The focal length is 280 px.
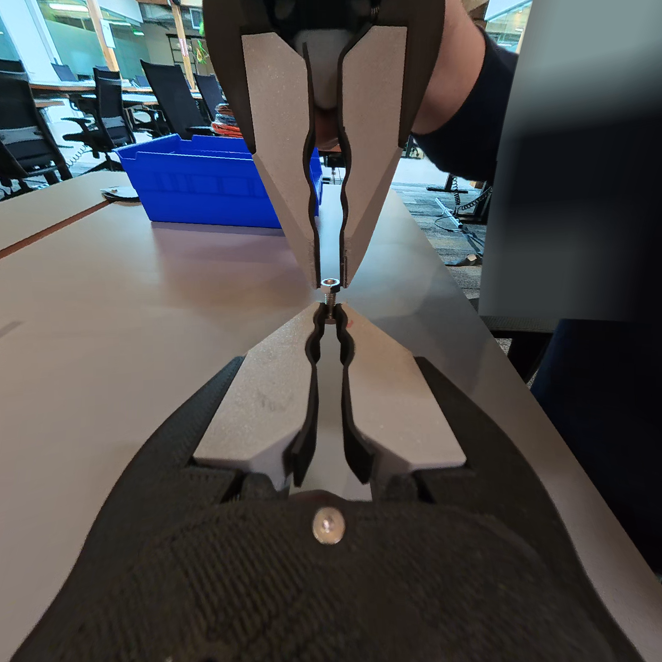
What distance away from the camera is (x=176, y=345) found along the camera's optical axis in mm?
252

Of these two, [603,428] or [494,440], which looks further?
[603,428]

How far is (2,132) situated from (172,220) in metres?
2.70

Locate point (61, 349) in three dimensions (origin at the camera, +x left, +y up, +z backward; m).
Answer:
(0.232, -0.016, -0.241)

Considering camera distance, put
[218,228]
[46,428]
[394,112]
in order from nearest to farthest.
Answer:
[394,112]
[46,428]
[218,228]

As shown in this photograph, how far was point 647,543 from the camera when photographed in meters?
0.19

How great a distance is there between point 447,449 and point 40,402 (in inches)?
10.74

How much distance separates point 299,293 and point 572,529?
0.29m

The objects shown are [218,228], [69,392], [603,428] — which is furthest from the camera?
[218,228]

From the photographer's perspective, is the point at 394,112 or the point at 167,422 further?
the point at 394,112

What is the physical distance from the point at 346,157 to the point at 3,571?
0.821 ft

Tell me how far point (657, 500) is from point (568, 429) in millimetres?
69

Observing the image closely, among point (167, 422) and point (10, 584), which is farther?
point (10, 584)

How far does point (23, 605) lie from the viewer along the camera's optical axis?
0.12 m

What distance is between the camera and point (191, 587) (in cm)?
4.3

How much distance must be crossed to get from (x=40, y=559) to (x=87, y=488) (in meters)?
0.03

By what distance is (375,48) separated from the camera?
10.9 cm

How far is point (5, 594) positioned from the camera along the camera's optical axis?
0.13 metres

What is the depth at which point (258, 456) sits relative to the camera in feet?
0.21

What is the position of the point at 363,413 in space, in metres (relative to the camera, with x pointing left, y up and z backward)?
(-0.009, -0.022, -0.075)

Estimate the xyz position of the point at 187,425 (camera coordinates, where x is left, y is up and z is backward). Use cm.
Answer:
(3.7, -2.4, -7.2)

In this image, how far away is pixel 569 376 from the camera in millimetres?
265

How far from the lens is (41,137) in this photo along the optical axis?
7.210 ft
